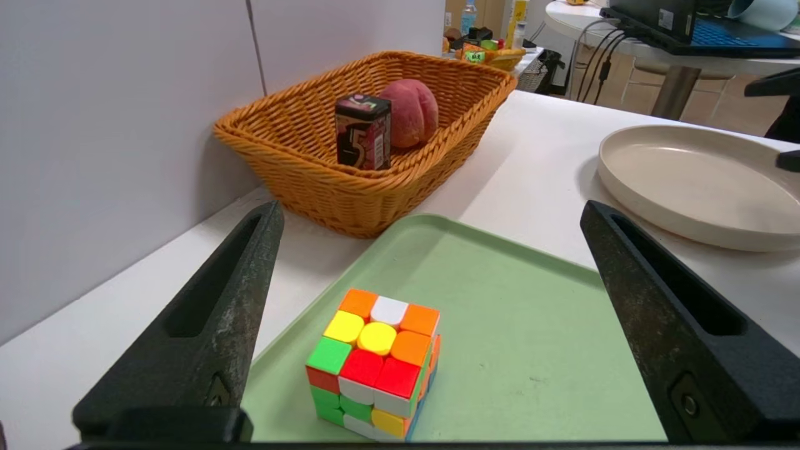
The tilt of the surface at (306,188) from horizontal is 70 degrees.
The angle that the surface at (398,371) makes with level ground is 2 degrees.
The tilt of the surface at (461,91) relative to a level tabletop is 74 degrees.
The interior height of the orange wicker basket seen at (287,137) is 8.1 cm.
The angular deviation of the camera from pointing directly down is 51 degrees.
